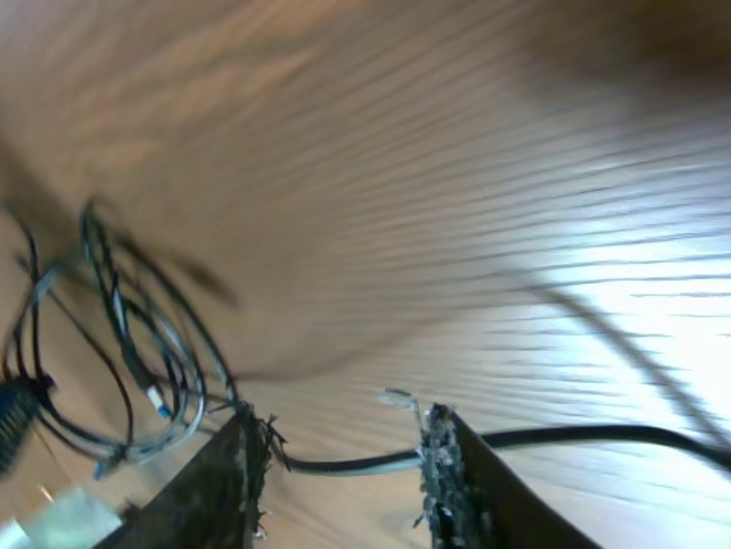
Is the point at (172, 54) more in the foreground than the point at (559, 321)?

no

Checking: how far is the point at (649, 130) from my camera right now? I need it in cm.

11.3 centimetres

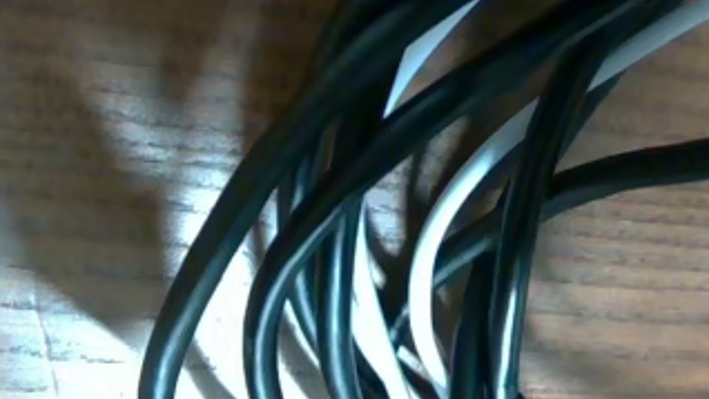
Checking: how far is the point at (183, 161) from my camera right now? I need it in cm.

9.8 centimetres

